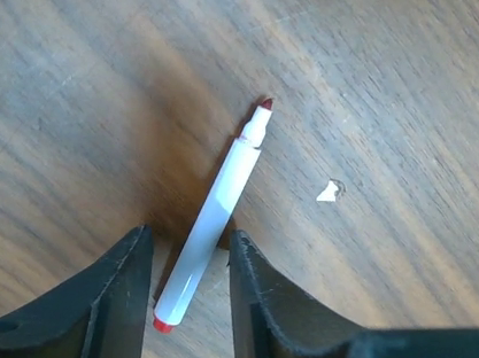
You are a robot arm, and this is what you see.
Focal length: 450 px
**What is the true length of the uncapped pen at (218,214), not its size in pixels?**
About 3.5 inches, I think.

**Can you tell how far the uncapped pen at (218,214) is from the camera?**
It's 5.7 inches away.

